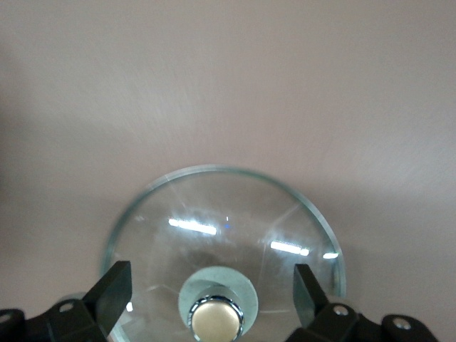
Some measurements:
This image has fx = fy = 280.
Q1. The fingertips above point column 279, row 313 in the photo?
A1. yes

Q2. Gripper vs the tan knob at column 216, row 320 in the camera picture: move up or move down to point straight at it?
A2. down

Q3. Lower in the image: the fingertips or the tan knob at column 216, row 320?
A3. the tan knob at column 216, row 320

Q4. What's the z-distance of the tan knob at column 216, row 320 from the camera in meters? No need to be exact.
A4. 0.21

